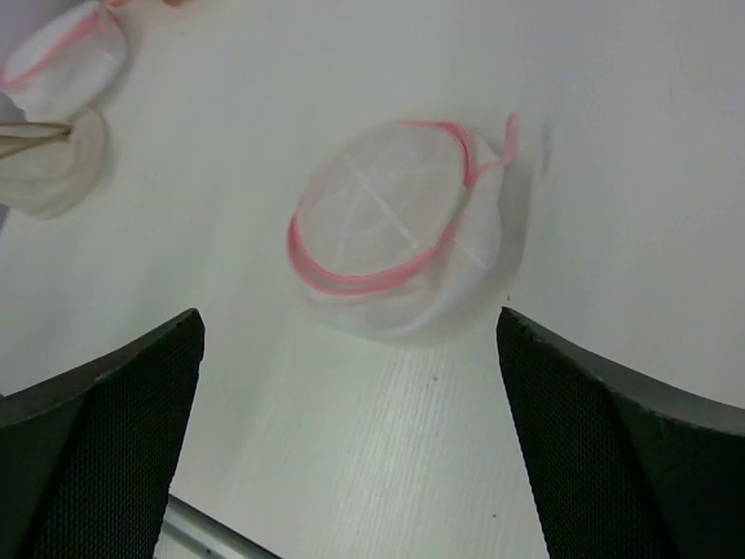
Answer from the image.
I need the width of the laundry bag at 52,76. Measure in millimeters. 107 millimeters
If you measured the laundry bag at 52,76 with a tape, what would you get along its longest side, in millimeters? 165 millimeters
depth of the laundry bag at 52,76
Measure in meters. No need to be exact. 0.60 meters
